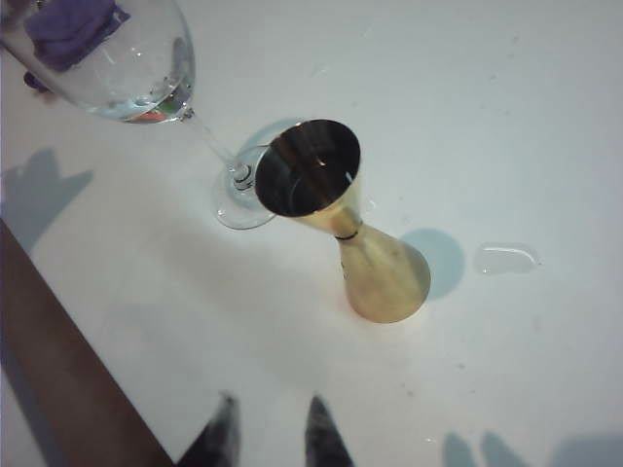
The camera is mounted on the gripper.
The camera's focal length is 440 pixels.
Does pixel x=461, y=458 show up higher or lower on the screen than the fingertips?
lower
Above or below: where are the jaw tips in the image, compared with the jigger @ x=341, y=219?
below
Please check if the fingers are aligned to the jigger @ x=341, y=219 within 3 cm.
yes
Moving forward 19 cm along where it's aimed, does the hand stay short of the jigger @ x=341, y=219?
no
